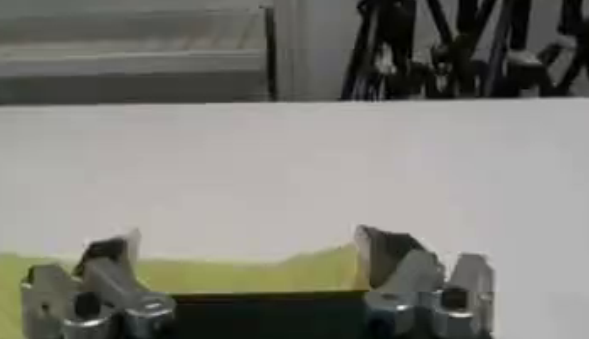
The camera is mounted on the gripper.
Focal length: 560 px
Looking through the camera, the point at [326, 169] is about 19.7 in away.
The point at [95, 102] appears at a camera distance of 58.4 in.
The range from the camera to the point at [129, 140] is 22.3 in.
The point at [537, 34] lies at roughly 50.9 in from the camera.
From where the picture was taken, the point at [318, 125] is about 23.1 in away.
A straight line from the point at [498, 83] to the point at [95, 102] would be 39.8 in long.
